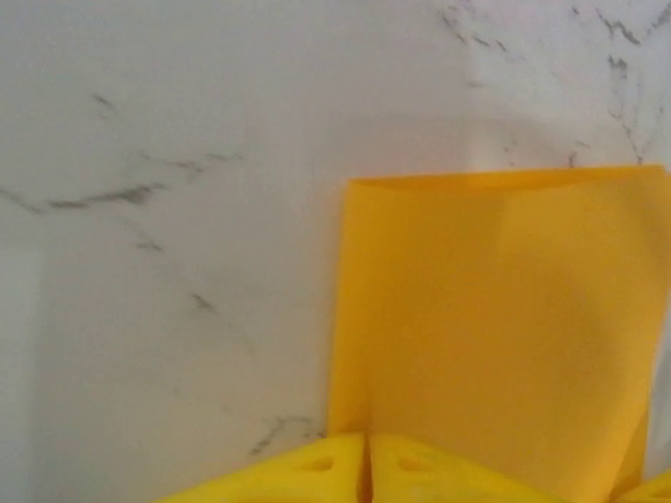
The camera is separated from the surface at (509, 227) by 10 cm.
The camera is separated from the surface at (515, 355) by 11 cm.
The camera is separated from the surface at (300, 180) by 8 cm.
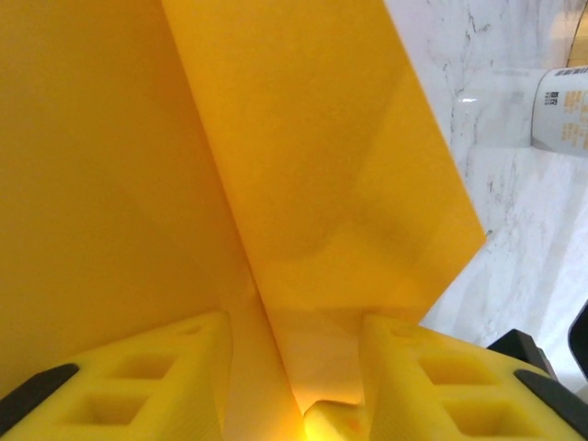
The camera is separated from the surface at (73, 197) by 6 cm.
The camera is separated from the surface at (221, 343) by 8 cm.
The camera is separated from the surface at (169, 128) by 7 cm.
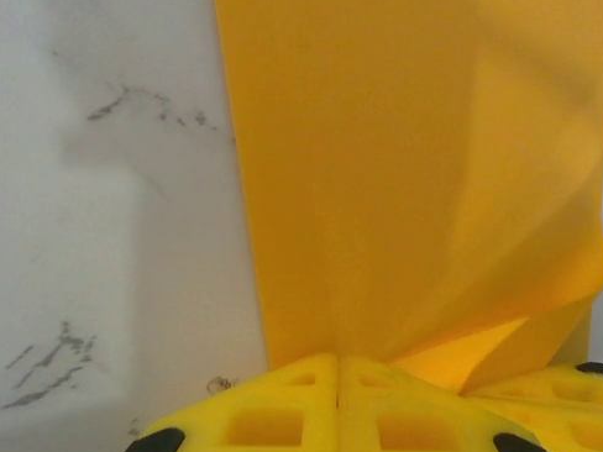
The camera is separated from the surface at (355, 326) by 9 cm.
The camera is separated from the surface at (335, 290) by 9 cm.
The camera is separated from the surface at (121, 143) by 7 cm.
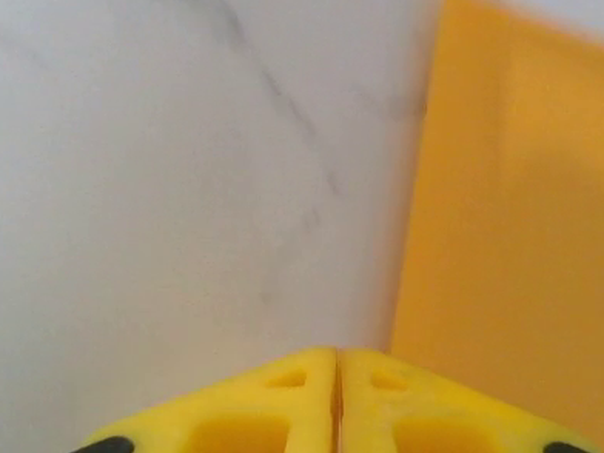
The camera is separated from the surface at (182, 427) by 7 cm.
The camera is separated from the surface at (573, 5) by 12 cm.
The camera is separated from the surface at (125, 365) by 9 cm.
